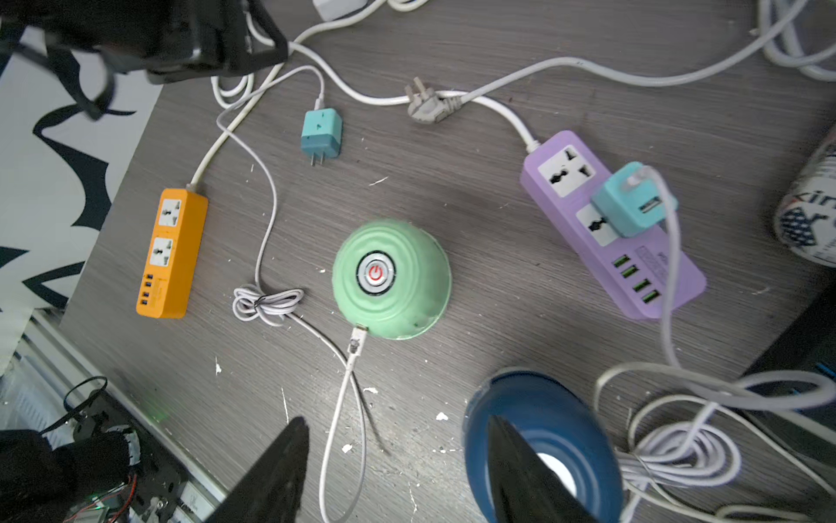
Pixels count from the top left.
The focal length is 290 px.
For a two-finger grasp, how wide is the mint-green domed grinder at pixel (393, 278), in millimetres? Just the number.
86

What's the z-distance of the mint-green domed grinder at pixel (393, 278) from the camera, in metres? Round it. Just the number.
0.20

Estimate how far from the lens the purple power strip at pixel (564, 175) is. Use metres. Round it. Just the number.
0.25

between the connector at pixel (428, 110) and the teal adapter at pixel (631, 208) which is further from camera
connector

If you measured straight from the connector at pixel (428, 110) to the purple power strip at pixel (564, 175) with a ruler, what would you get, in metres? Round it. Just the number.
0.15

